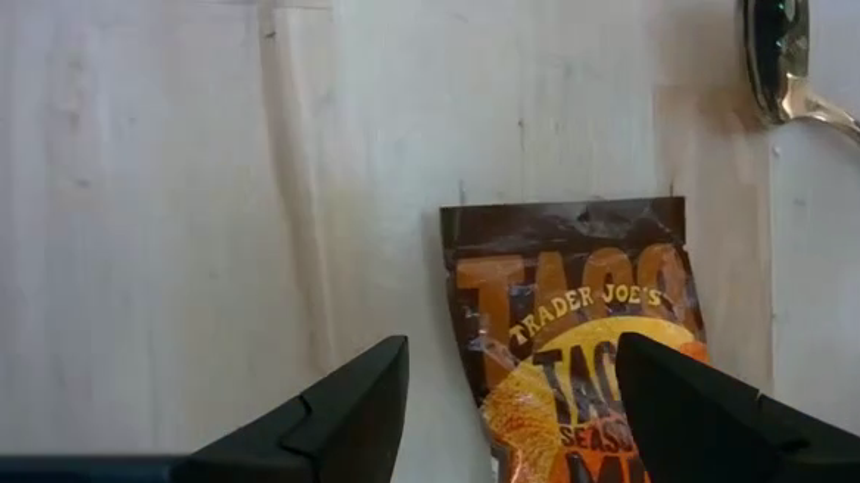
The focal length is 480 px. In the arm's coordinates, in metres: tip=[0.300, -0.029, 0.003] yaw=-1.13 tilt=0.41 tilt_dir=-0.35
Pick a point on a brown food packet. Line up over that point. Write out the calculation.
Brown food packet: at (572, 270)
Spot straight below the gripper: (503, 344)
Offset right in the picture ≈ 0.022 m
Offset up in the picture ≈ 0.017 m
Picture right, in the arm's axes = (cos(yaw), sin(yaw)) = (cos(-1.13), sin(-1.13)) = (0.427, -0.904)
Picture up, in the arm's axes = (-sin(yaw), cos(yaw)) = (0.904, 0.427)
Move = offset right × picture right + offset up × picture up = 0.022 × (0.427, -0.904) + 0.017 × (0.904, 0.427) = (0.025, -0.013) m
Goal = tip + move = (0.300, -0.029) + (0.025, -0.013) = (0.325, -0.042) m
Length of the move = √(0.025² + (-0.013)²) = 0.028 m
Lined up before moving (within 0.02 m)? 0.028 ≥ 0.02, so no
